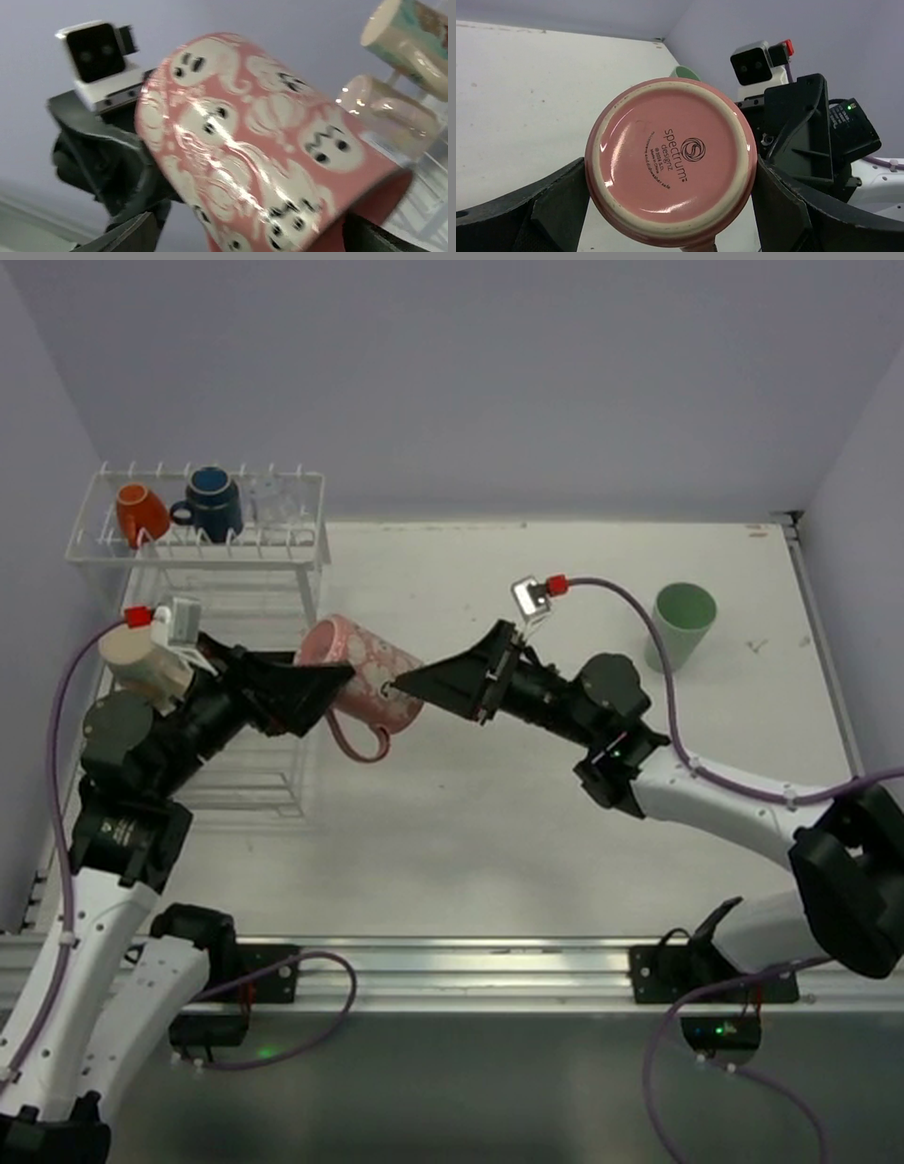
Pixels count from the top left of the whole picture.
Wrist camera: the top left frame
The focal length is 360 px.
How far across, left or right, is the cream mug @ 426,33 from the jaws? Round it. right: 20 cm
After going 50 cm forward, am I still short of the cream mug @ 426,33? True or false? false
